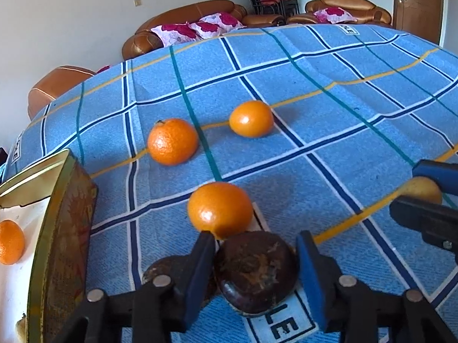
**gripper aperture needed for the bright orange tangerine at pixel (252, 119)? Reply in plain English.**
The bright orange tangerine at pixel (252, 119): about 1.6 inches.

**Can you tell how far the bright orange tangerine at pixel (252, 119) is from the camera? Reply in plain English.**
I'd estimate 7.8 inches.

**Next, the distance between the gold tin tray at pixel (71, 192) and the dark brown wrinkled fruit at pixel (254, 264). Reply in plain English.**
~6.3 inches

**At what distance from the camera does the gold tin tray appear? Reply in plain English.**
Around 5.7 inches.

